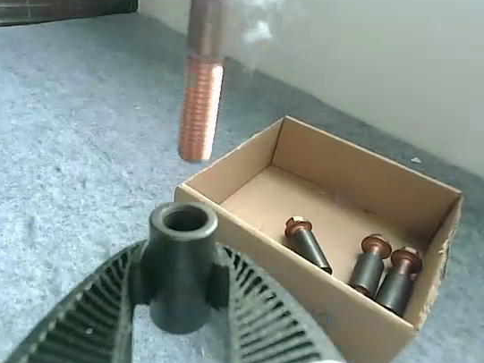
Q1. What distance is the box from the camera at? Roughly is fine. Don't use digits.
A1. Three hundred twenty-nine millimetres

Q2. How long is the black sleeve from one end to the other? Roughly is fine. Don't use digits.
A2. Thirty-eight millimetres

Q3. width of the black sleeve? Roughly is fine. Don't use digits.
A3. Twenty-six millimetres

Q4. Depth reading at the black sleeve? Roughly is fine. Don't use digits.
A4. One hundred seven millimetres

